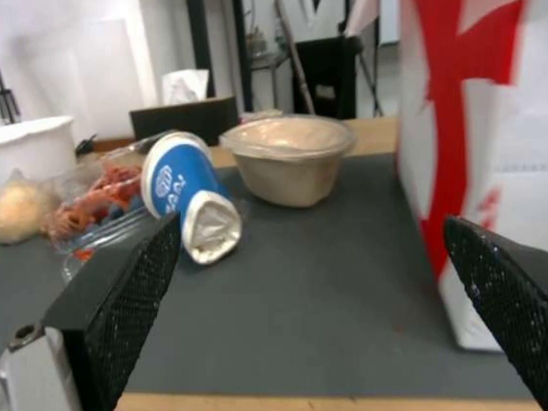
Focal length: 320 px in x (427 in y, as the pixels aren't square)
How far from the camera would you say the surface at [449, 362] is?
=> 205 mm.
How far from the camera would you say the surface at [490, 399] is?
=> 182 mm.
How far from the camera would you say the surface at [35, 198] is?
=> 460 mm.
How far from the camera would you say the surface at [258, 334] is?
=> 257 mm.
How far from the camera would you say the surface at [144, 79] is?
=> 802 mm.
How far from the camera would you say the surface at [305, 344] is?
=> 241 mm.
